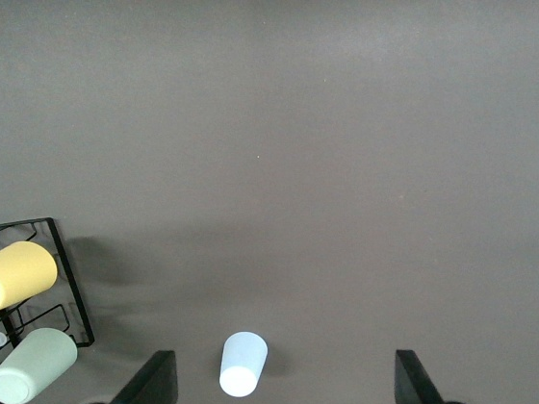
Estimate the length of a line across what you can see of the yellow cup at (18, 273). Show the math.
Actual size ≈ 7.3 cm
Endpoints: (7, 247), (28, 297)
Apparent size = √((28 - 7)² + (297 - 247)²) = 54 px
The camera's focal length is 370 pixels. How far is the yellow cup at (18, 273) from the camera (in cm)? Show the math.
Depth = focal length × actual size / apparent size = 370 × 7.3 / 54 = 50.0 cm
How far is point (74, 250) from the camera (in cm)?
58.8
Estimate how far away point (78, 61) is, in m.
0.50
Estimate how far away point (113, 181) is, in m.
0.55
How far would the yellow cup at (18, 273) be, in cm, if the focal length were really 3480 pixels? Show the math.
Depth = focal length × actual size / apparent size = 3480 × 7.3 / 54 = 470.4 cm
